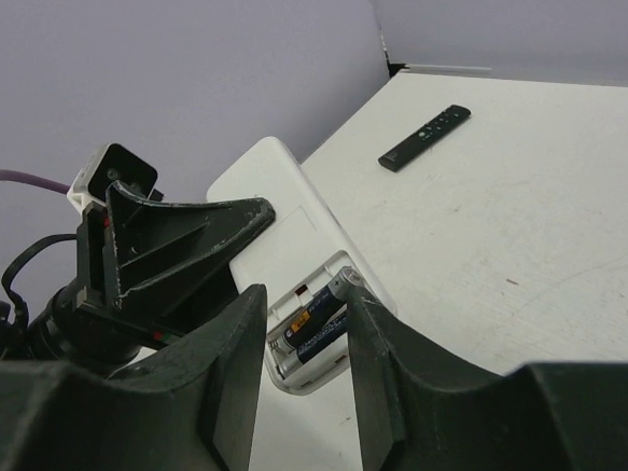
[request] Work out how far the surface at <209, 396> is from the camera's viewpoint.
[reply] 6.9 centimeters
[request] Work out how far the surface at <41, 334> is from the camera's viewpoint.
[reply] 22.7 centimeters
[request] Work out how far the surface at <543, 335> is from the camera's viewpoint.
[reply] 37.8 centimeters
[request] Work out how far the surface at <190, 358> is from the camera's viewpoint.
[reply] 8.2 centimeters
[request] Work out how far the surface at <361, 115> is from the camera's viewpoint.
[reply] 75.6 centimeters
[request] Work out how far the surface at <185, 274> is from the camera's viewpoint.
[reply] 18.6 centimeters
